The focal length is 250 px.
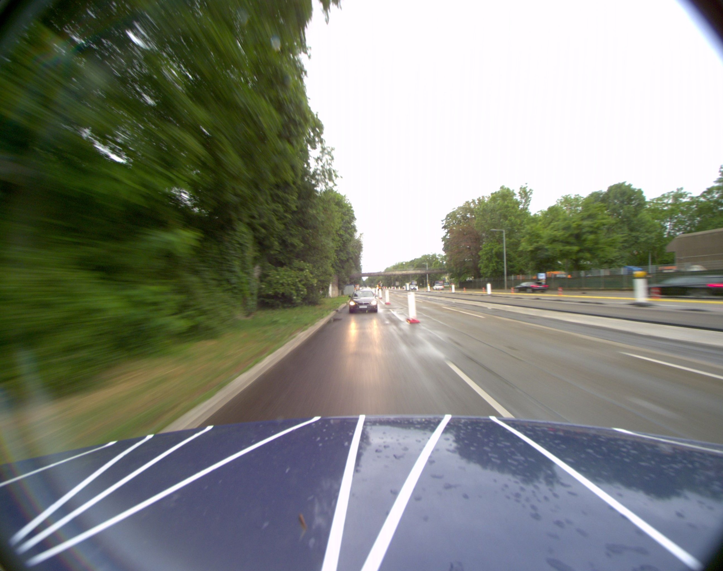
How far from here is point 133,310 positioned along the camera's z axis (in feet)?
15.5

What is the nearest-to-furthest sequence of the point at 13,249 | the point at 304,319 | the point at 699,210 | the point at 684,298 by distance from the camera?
the point at 13,249, the point at 304,319, the point at 684,298, the point at 699,210

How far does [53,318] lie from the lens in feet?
12.0

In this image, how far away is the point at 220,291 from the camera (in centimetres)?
1002

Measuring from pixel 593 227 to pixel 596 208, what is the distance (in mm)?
2493

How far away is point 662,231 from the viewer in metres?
64.4

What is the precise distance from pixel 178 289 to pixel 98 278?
2.41 meters

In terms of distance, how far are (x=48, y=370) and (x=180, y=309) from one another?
4228 mm

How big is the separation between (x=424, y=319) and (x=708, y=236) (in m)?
51.6

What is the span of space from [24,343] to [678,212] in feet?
350

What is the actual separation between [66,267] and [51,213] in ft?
3.13

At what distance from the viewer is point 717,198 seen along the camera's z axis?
5845cm

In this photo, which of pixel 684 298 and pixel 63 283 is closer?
pixel 63 283

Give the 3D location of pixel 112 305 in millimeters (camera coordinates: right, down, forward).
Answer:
(-3989, 280, 4050)

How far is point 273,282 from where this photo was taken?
14.7 meters

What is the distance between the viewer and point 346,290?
5471 centimetres

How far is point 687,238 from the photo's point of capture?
1457 inches

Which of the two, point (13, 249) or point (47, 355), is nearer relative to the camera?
point (47, 355)

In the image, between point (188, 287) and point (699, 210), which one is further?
point (699, 210)

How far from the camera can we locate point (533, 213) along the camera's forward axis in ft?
151

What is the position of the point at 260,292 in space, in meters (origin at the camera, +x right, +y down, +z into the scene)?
(-5.87, 0.23, 14.61)

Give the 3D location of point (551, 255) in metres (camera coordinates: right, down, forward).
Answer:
(28.57, -4.98, 38.50)

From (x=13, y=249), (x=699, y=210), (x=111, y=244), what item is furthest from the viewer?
(x=699, y=210)
